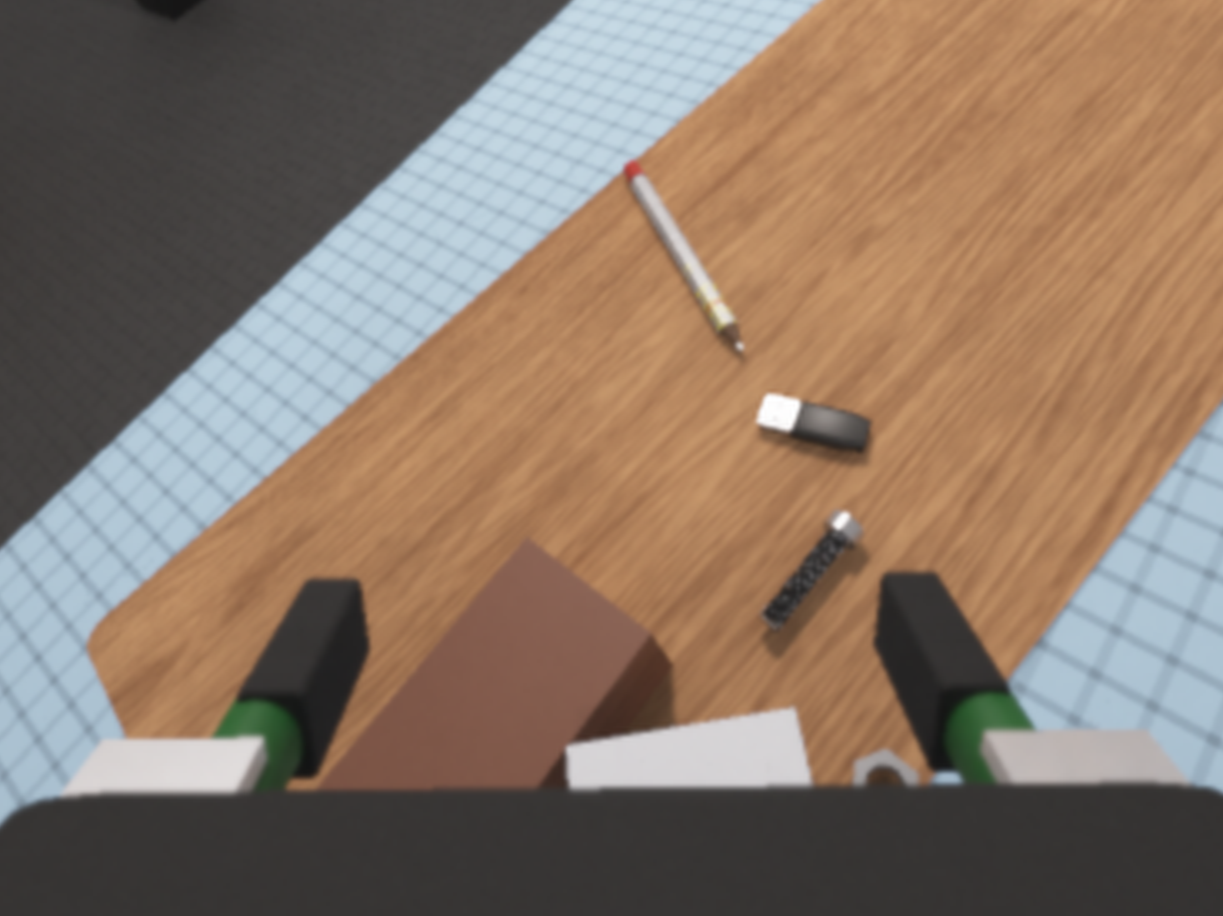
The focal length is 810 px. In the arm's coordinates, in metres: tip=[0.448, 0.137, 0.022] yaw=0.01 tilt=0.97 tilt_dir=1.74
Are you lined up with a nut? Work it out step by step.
Nut: at (881, 764)
Spot straight below the gripper: (712, 735)
Error right in the image: about 0.046 m
Error up in the image: about -0.011 m
Image right, in the arm's axes = (cos(yaw), sin(yaw)) = (cos(0.01), sin(0.01)) = (1.000, 0.010)
Image up, in the arm's axes = (-sin(yaw), cos(yaw)) = (-0.010, 1.000)
Move = error right * image right + error up * image up = 0.046 * (1.000, 0.010) + (-0.011) * (-0.010, 1.000) = (0.046, -0.011) m
Target = tip + move = (0.448, 0.137) + (0.046, -0.011) = (0.494, 0.126) m
Length of the move = sqrt(0.046^2 + (-0.011)^2) = 0.047 m
Lined up (within 0.02 m)? 0.047 >= 0.02, so no
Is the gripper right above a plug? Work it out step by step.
Plug: at (814, 424)
Spot straight below the gripper: (712, 735)
Error right in the image: about 0.044 m
Error up in the image: about 0.095 m
Image right, in the arm's axes = (cos(yaw), sin(yaw)) = (cos(0.01), sin(0.01)) = (1.000, 0.010)
Image up, in the arm's axes = (-sin(yaw), cos(yaw)) = (-0.010, 1.000)
Move = error right * image right + error up * image up = 0.044 * (1.000, 0.010) + 0.095 * (-0.010, 1.000) = (0.043, 0.095) m
Target = tip + move = (0.448, 0.137) + (0.043, 0.095) = (0.491, 0.232) m
Length of the move = sqrt(0.043^2 + 0.095^2) = 0.104 m
Lined up (within 0.02 m)? 0.104 >= 0.02, so no
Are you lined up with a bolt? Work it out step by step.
Bolt: at (814, 567)
Spot straight below the gripper: (712, 735)
Error right in the image: about 0.036 m
Error up in the image: about 0.044 m
Image right, in the arm's axes = (cos(yaw), sin(yaw)) = (cos(0.01), sin(0.01)) = (1.000, 0.010)
Image up, in the arm's axes = (-sin(yaw), cos(yaw)) = (-0.010, 1.000)
Move = error right * image right + error up * image up = 0.036 * (1.000, 0.010) + 0.044 * (-0.010, 1.000) = (0.036, 0.044) m
Target = tip + move = (0.448, 0.137) + (0.036, 0.044) = (0.484, 0.181) m
Length of the move = sqrt(0.036^2 + 0.044^2) = 0.057 m
Lined up (within 0.02 m)? 0.057 >= 0.02, so no
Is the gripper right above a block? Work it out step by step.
Block: at (511, 687)
Spot straight below the gripper: (712, 735)
Error right in the image: about -0.051 m
Error up in the image: about 0.009 m
Image right, in the arm's axes = (cos(yaw), sin(yaw)) = (cos(0.01), sin(0.01)) = (1.000, 0.010)
Image up, in the arm's axes = (-sin(yaw), cos(yaw)) = (-0.010, 1.000)
Move = error right * image right + error up * image up = -0.051 * (1.000, 0.010) + 0.009 * (-0.010, 1.000) = (-0.051, 0.008) m
Target = tip + move = (0.448, 0.137) + (-0.051, 0.008) = (0.397, 0.145) m
Length of the move = sqrt((-0.051)^2 + 0.008^2) = 0.052 m
Lined up (within 0.02 m)? 0.052 >= 0.02, so no
